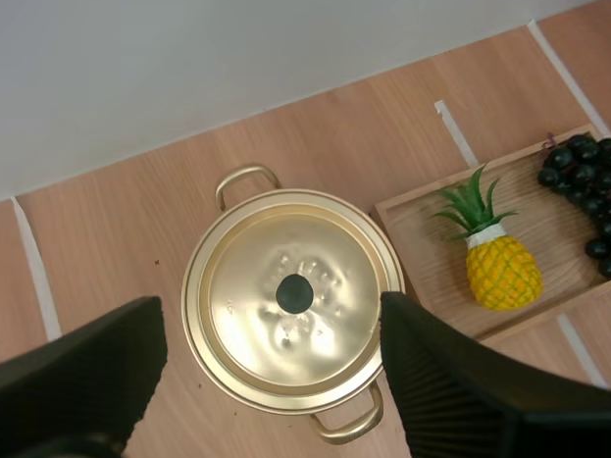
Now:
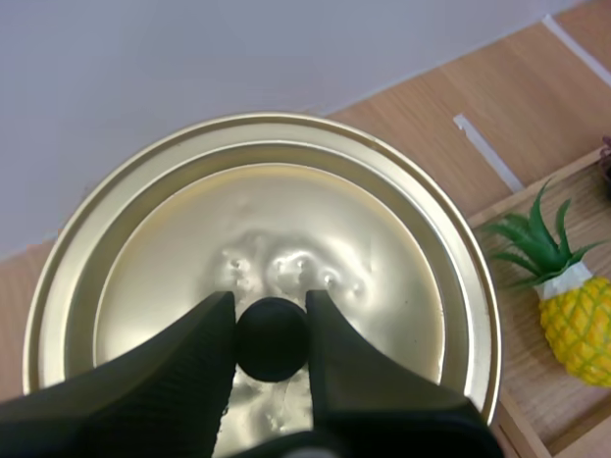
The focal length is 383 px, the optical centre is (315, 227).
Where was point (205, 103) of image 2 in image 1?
[238, 74]
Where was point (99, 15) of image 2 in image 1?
[176, 14]
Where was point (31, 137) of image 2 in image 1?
[115, 91]
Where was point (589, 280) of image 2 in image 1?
[501, 237]
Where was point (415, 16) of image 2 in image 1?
[409, 18]
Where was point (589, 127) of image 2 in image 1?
[544, 123]
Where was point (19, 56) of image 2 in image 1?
[121, 39]
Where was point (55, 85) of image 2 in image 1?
[138, 57]
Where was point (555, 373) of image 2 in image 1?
[472, 302]
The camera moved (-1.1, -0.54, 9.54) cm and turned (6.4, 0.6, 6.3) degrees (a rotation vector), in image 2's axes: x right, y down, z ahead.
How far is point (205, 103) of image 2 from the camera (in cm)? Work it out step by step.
Match in image 1: (238, 74)
Lens distortion: small
Without the rotation = (238, 74) rotated by (-6.4, -0.6, -6.3) degrees = (223, 130)
Shift in y = 130 - 103 = 27 px
Pixels from centre = 130 - 227 = -97 px
Depth = (focal length · move down - pixels from centre · move ahead) / shift = (383 · (-0.54) - (-97) · 9.54) / 27 = (-206.82 - (-925.38)) / 27 = 718.56 / 27 = 26.6 cm
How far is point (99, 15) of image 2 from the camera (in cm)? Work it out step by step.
Match in image 1: (176, 14)
Lens distortion: small
Without the rotation = (176, 14) rotated by (-6.4, -0.6, -6.3) degrees = (159, 82)
Shift in y = 82 - 15 = 67 px
Pixels from centre = 82 - 227 = -145 px
Depth = (focal length · move down - pixels from centre · move ahead) / shift = (383 · (-0.54) - (-145) · 9.54) / 67 = (-206.82 - (-1383.3)) / 67 = 1176.48 / 67 = 17.6 cm
